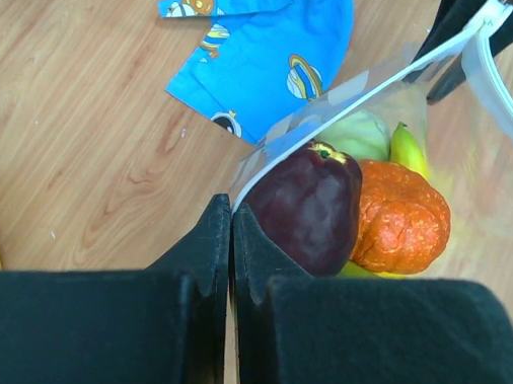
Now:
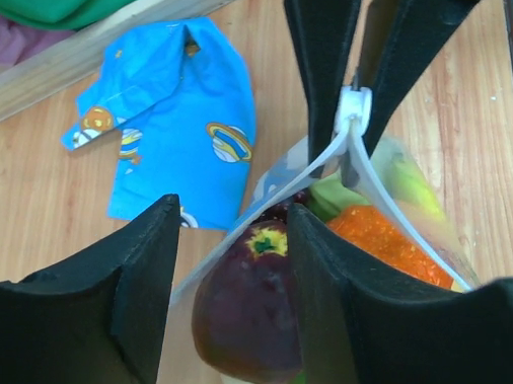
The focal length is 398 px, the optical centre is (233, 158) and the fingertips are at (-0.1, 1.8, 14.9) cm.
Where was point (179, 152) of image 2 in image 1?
[255, 66]
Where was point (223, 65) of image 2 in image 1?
[336, 7]
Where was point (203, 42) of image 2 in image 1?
out of view
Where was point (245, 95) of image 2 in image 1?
[340, 45]
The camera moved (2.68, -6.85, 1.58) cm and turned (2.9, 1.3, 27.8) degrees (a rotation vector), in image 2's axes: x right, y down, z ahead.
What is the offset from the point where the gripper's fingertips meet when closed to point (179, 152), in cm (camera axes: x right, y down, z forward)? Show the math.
In image 1: (255, 66)
Lens distortion: small
With the camera's turn undone = (255, 66) rotated by (-2.9, -1.3, -27.8) degrees = (206, 89)
Shift in y = 89 − 152 = -63 px
Pixels from centre = 89 − 158 = -69 px
Depth = (focal length × move down − pixels from centre × move ahead) / shift = (398 × (-6.85) − (-69) × 1.58) / (-63) = (-2726.3 − (-109.02)) / (-63) = -2617.28 / (-63) = 41.5 cm
Right of the camera = (x − centre x) × depth / focal length = (179 − 233) × 41.5 / 398 = -5.6 cm
Down from the camera = (y − centre y) × depth / focal length = (152 − 158) × 41.5 / 398 = -0.6 cm
From the fingertips = (right, down, depth) − fingertips = (-5.6, -0.6, 41.5) − (-0.1, 1.8, 14.9) = (-5.5, -2.4, 26.6) cm
If I closed now, would that point be between the fingertips? no
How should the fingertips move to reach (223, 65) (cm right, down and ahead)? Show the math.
In image 1: (336, 7)
Lens distortion: small
With the camera's turn undone = (336, 7) rotated by (-2.9, -1.3, -27.8) degrees = (249, 2)
Shift in y = 2 − 65 = -63 px
Pixels from centre = 2 − 158 = -156 px
Depth = (focal length × move down − pixels from centre × move ahead) / shift = (398 × (-6.85) − (-156) × 1.58) / (-63) = (-2726.3 − (-246.48)) / (-63) = -2479.82 / (-63) = 39.4 cm
Right of the camera = (x − centre x) × depth / focal length = (223 − 233) × 39.4 / 398 = -1.0 cm
Down from the camera = (y − centre y) × depth / focal length = (65 − 158) × 39.4 / 398 = -9.2 cm
From the fingertips = (right, down, depth) − fingertips = (-1.0, -9.2, 39.4) − (-0.1, 1.8, 14.9) = (-0.9, -11.0, 24.5) cm
If I closed now, would that point be between the fingertips? no
